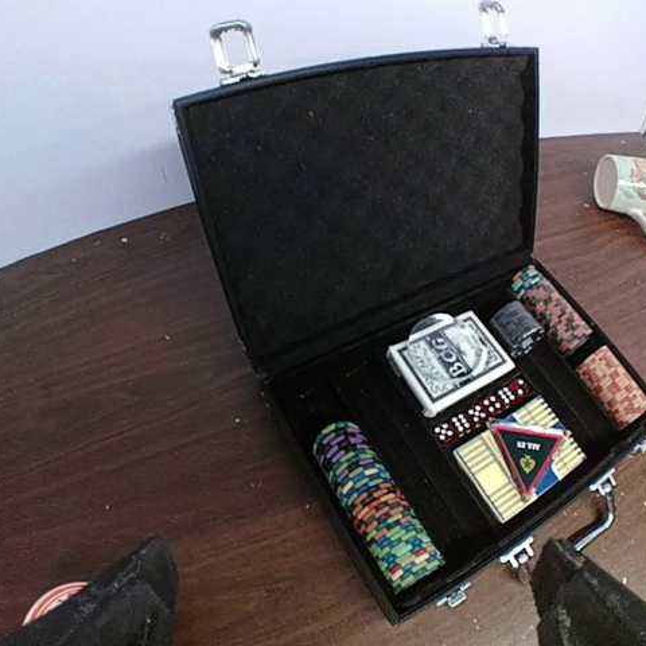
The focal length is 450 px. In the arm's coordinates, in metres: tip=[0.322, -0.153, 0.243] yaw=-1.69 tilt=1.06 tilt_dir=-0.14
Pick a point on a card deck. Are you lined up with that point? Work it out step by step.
Card deck: at (451, 361)
Where the gripper would land if it went straight down: (342, 605)
Offset right in the image ~ 0.085 m
Offset up in the image ~ 0.182 m
Image right, in the arm's axes = (cos(yaw), sin(yaw)) = (cos(-1.69), sin(-1.69)) = (-0.119, -0.993)
Image up, in the arm's axes = (-sin(yaw), cos(yaw)) = (0.993, -0.119)
Move = offset right * image right + offset up * image up = 0.085 * (-0.119, -0.993) + 0.182 * (0.993, -0.119) = (0.171, -0.106) m
Target = tip + move = (0.322, -0.153) + (0.171, -0.106) = (0.493, -0.259) m
Distance to move = sqrt(0.171**2 + (-0.106)**2) = 0.201 m
Lined up (within 0.02 m)? 0.201 >= 0.02, so no
